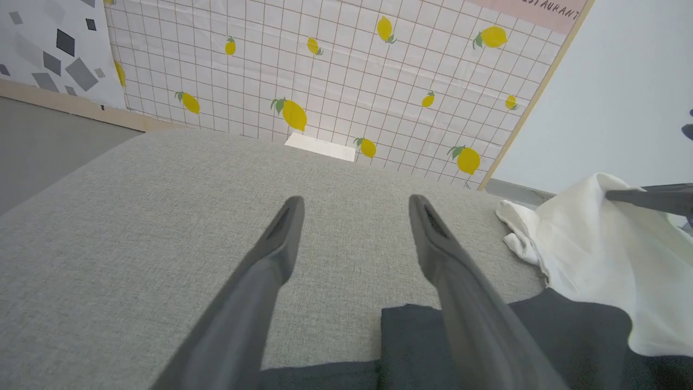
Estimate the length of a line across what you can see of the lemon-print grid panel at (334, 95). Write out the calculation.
Physical size ≈ 132.7 cm
Opposite edges: (124, 95), (540, 95)
Size in pixels = 540 - 124 = 416 px
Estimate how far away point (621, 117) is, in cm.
93.5
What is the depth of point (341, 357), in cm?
16.4
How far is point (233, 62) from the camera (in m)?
0.795
